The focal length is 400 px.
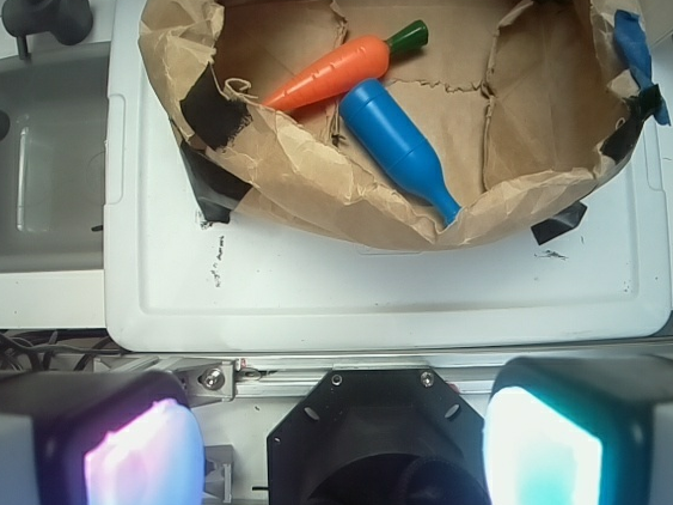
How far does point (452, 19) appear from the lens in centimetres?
28.4

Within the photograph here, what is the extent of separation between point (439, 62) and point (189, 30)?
0.18 m

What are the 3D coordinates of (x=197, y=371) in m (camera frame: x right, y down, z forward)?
(-0.099, 0.085, 0.277)

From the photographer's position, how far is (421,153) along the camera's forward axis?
0.25 metres

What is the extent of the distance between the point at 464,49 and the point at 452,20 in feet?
0.08

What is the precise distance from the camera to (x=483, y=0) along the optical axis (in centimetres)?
28.0

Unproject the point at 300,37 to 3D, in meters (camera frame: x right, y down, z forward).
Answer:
(-0.027, -0.160, 0.290)

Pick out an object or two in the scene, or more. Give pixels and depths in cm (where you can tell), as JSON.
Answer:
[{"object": "white board", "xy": [361, 286]}, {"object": "carrot", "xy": [331, 74], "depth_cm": 26.1}, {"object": "grey sink", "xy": [28, 177]}, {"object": "bottle", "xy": [397, 148], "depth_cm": 24.8}]

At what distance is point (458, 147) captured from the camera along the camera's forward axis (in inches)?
10.87

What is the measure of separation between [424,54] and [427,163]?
0.310ft

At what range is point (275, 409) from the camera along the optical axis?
279 millimetres

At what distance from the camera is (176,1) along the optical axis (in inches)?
7.26

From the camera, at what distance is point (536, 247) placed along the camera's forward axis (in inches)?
11.02

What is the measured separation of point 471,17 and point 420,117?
0.09 m

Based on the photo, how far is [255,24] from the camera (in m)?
0.29
